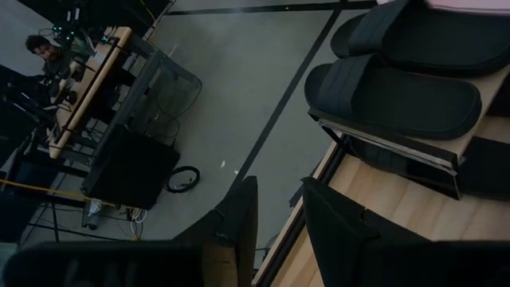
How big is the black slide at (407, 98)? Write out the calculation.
Physical size ≈ 24.0 cm
Edges: (306, 81), (480, 111)
Apparent size = √((480 - 306)² + (111 - 81)²) = 177 px
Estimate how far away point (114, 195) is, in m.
2.12
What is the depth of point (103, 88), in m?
2.14
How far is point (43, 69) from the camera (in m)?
2.45
